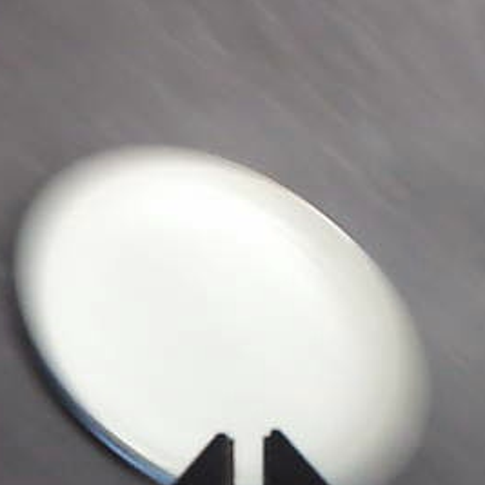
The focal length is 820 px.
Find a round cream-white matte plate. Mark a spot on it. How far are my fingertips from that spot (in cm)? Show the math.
Where the fingertips would meet: at (256, 457), depth ≈ 12.3 cm
Round cream-white matte plate: at (215, 322), depth ≈ 45.2 cm
Forward = object depth - fingertip depth = 45.2 - 12.3 = 32.9 cm
Right of the fingertips ≈ -2.0 cm
Down from the fingertips ≈ 0.5 cm
Total distance = sqrt(forward^2 + right^2 + down^2) = sqrt(32.9^2 + (-2.0)^2 + 0.5^2) = 33.0 cm
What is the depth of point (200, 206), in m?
0.498
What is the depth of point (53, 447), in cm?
38.3
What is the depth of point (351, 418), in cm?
44.0
